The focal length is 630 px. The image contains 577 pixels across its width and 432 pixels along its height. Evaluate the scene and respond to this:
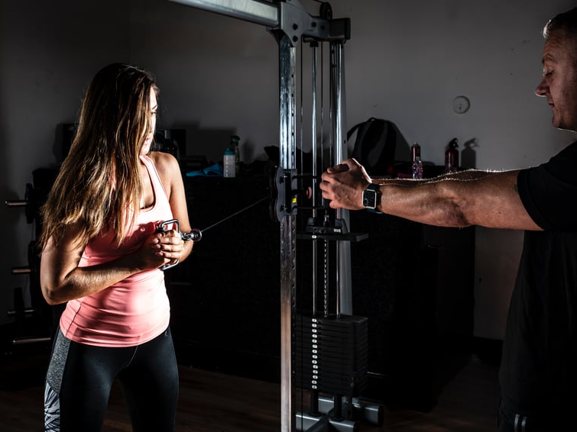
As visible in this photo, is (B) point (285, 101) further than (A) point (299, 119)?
No

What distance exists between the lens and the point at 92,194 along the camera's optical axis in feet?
5.03

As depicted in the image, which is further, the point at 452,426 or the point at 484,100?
the point at 484,100

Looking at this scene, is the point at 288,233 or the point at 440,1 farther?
the point at 440,1

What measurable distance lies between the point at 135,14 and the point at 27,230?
1832 millimetres

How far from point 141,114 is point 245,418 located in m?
1.91

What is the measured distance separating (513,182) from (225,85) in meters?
3.46

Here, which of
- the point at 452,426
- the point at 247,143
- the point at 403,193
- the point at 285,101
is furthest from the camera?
the point at 247,143

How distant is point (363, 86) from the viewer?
400 cm

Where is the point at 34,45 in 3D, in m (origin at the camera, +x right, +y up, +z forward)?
(-1.70, 1.14, 4.25)

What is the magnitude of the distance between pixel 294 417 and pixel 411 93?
2383mm

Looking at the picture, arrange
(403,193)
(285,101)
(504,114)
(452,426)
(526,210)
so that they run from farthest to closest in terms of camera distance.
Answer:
(504,114) → (452,426) → (285,101) → (403,193) → (526,210)

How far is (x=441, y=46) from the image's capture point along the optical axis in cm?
377

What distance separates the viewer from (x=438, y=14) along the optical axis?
12.3 feet

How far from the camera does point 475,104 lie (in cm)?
371

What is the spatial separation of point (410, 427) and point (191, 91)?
9.35 feet

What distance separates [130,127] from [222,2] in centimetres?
42

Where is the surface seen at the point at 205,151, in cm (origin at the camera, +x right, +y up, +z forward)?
(-61, 47, 460)

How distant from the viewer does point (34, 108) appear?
14.0 ft

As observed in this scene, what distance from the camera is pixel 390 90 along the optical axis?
393 centimetres

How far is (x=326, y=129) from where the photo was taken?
4110mm

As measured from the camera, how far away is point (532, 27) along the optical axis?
3521 millimetres

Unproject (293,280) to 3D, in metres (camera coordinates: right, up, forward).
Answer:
(0.01, -0.21, 2.05)
